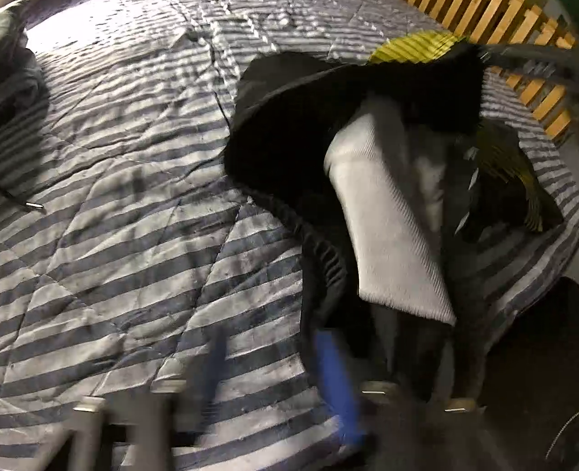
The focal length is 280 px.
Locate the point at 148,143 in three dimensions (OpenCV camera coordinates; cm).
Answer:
(-11.2, -7.6, 19.7)

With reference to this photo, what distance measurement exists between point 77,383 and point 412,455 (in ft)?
0.569

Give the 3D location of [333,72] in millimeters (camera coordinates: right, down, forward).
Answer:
(23, -83, 125)

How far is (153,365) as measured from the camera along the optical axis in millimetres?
132

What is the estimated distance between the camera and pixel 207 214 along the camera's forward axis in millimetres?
179

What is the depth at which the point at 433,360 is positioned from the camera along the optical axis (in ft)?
0.276

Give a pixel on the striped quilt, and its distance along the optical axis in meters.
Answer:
(92, 222), 0.161 meters

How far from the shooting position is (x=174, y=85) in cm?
23.2

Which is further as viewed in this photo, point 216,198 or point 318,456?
point 216,198

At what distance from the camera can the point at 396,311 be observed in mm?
89

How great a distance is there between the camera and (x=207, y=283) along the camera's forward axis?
160 mm

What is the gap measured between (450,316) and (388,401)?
0.038m

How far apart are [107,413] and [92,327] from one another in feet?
0.341

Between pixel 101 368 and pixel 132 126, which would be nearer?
pixel 101 368

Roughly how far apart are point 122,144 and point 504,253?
1.111 ft

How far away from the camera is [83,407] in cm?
5.4

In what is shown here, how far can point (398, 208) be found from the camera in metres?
0.101

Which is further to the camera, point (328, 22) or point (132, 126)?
point (328, 22)

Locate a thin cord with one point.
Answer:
(5, 192)
